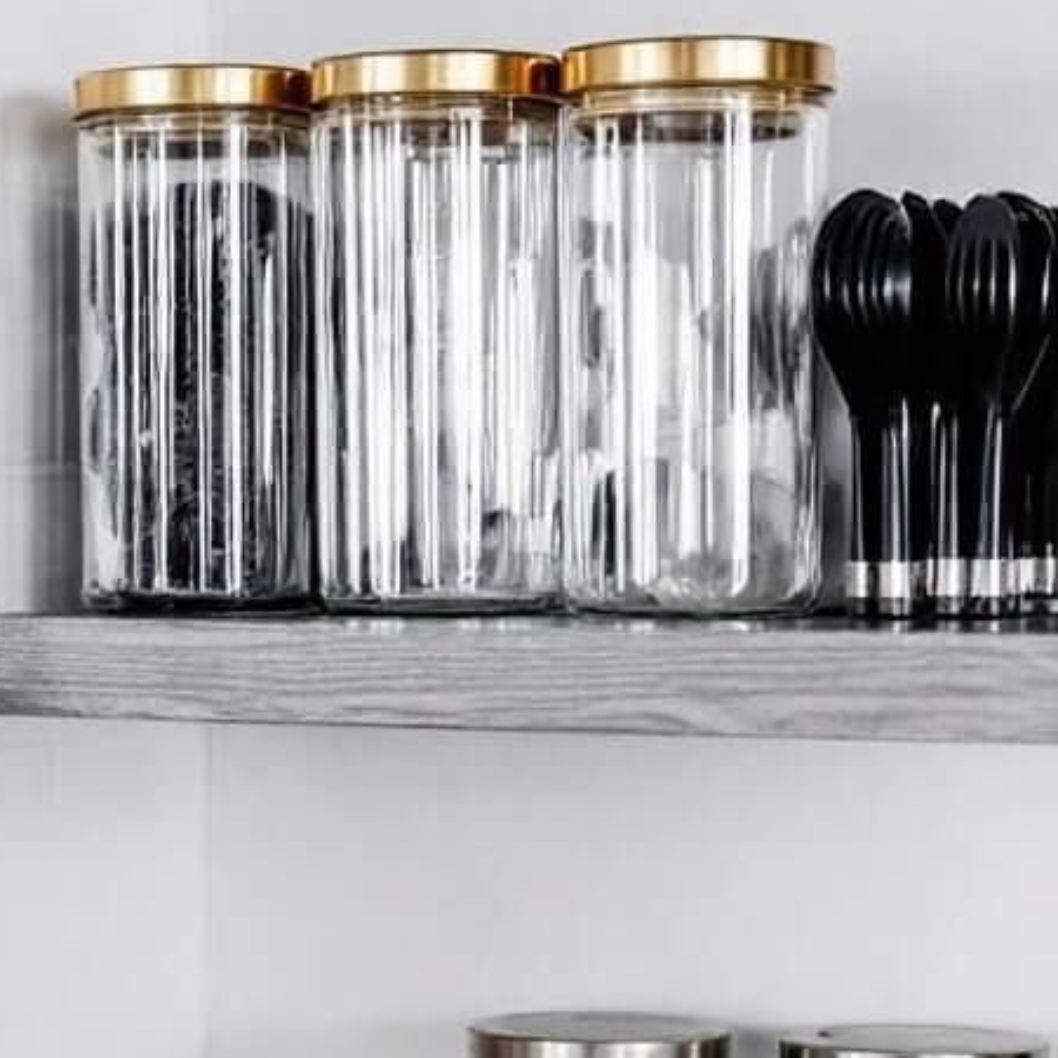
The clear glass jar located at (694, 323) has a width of 0.2 feet.
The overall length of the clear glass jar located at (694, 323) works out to 0.5 feet.
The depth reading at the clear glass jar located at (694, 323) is 5.5 feet.
